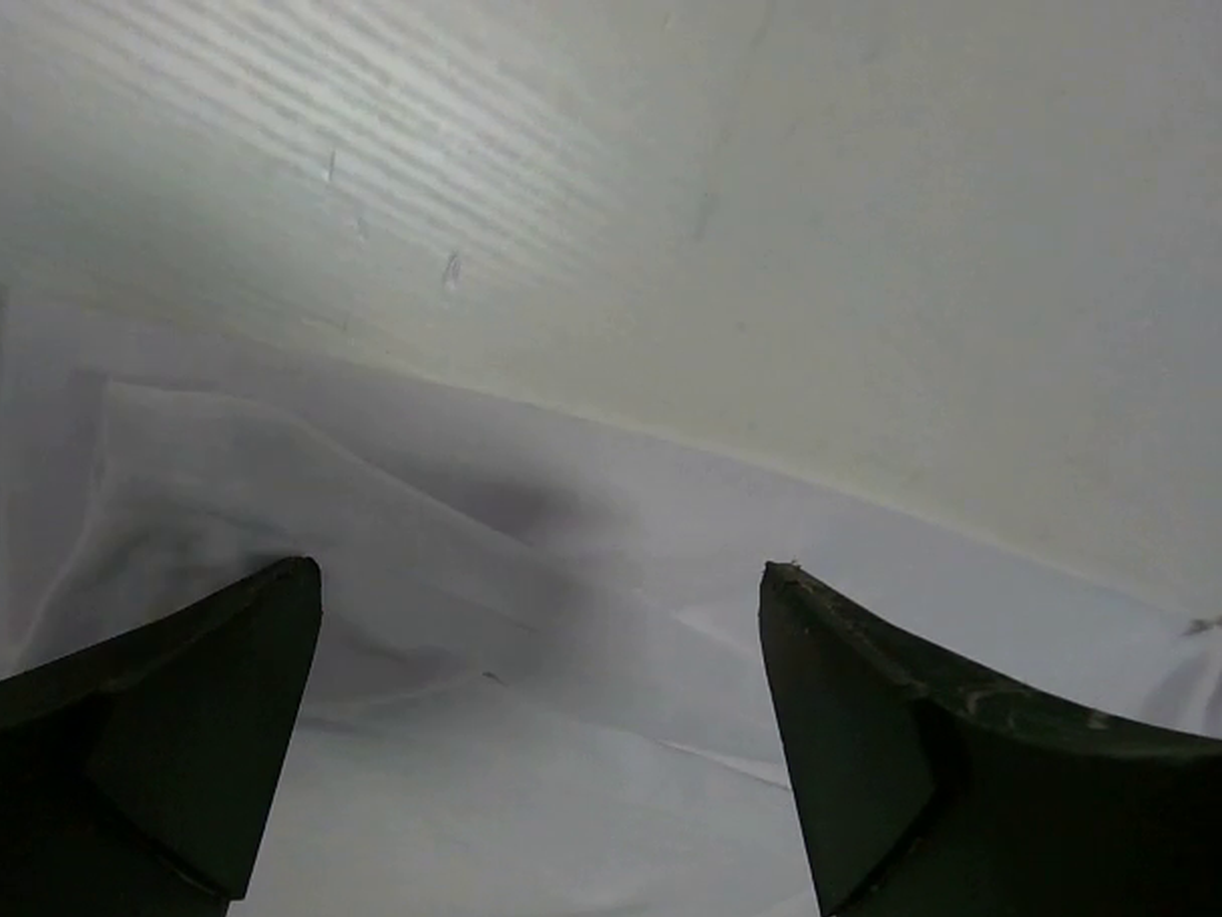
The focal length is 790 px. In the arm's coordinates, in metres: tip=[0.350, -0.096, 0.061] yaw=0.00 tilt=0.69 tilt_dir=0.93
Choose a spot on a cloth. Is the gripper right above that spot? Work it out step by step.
Cloth: at (535, 765)
Going straight down, the gripper lands at: (452, 495)
Gap right in the image ≈ 0.021 m
Gap up in the image ≈ -0.089 m
Image right, in the arm's axes = (cos(yaw), sin(yaw)) = (cos(0.00), sin(0.00)) = (1.000, 0.000)
Image up, in the arm's axes = (-sin(yaw), cos(yaw)) = (0.000, 1.000)
Move = gap right × image right + gap up × image up = 0.021 × (1.000, 0.000) + (-0.089) × (0.000, 1.000) = (0.021, -0.089) m
New position = tip + move = (0.350, -0.096) + (0.021, -0.089) = (0.371, -0.185) m
Length of the move = √(0.021² + (-0.089)²) = 0.091 m
Lined up (within 0.02 m)? 0.091 ≥ 0.02, so no
